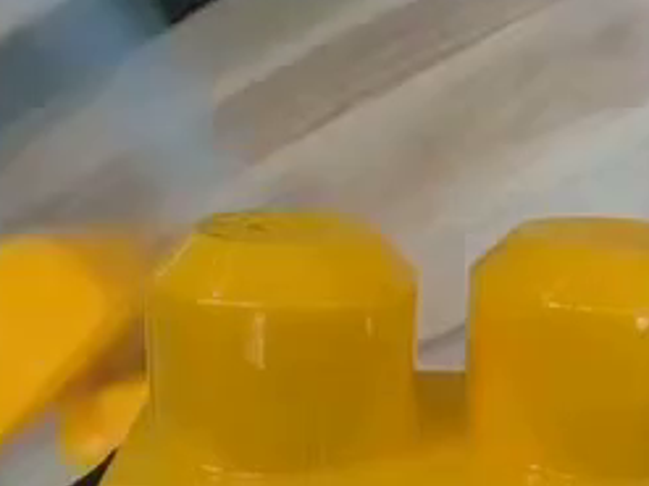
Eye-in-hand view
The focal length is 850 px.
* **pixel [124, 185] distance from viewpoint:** 12 inches.
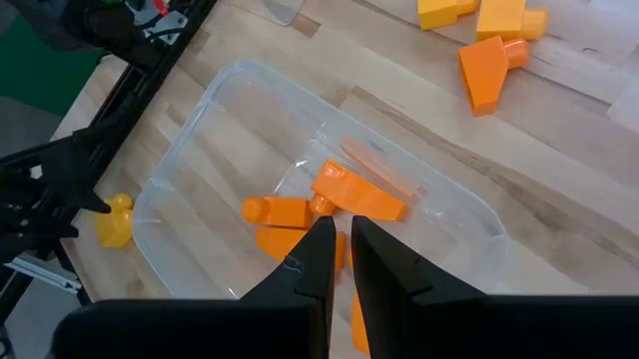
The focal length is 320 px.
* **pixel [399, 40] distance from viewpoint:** 15 inches.
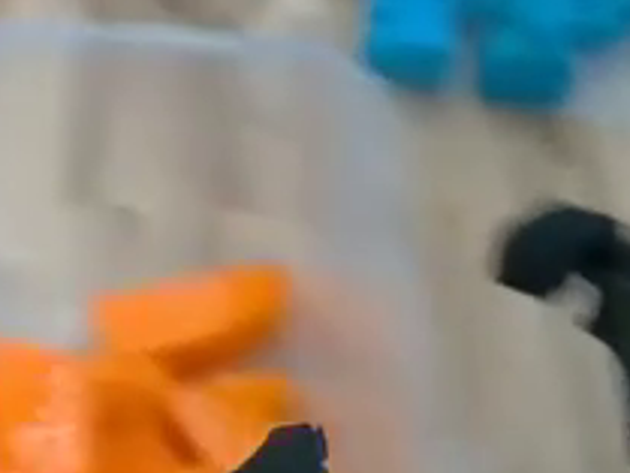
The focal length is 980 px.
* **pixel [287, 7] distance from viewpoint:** 28 inches.
